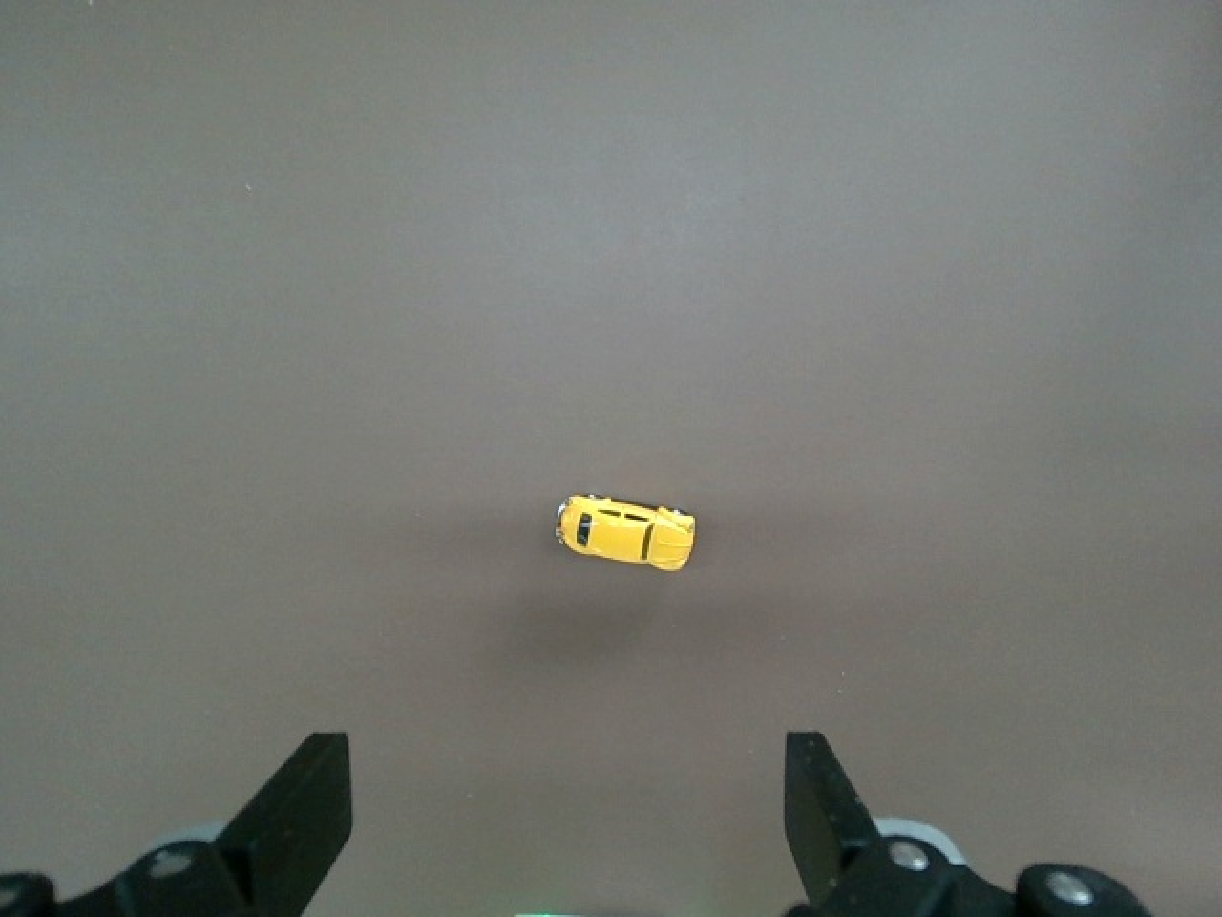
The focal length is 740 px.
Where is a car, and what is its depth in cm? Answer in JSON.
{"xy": [627, 535], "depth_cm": 57.4}
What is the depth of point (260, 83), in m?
0.56
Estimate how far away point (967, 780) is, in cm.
63.5
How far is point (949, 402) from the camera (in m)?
0.58
